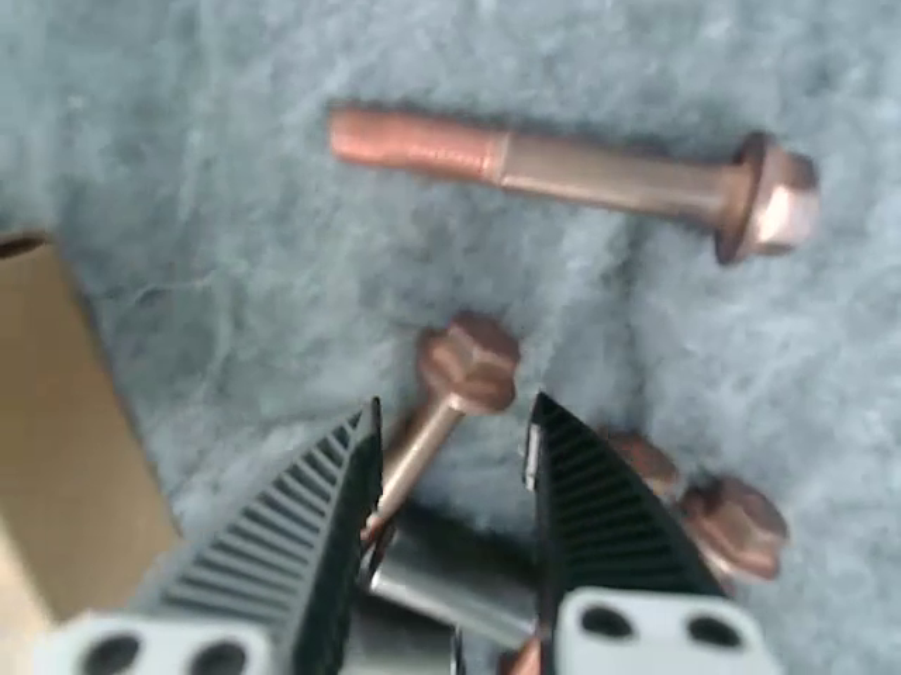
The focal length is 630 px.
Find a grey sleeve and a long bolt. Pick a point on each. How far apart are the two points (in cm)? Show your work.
Grey sleeve: at (442, 577), depth ≈ 13.6 cm
Long bolt: at (563, 169), depth ≈ 10.8 cm
Gap across the image ≈ 8.2 cm
Depth gap = 13.6 - 10.8 = 2.8 cm
Straight-line distance = √(gap across the image² + depth gap²) = √(8.2² + 2.8²) = 8.7 cm
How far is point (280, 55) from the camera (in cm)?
11.4
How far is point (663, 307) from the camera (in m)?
0.121
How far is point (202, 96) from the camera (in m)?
0.119
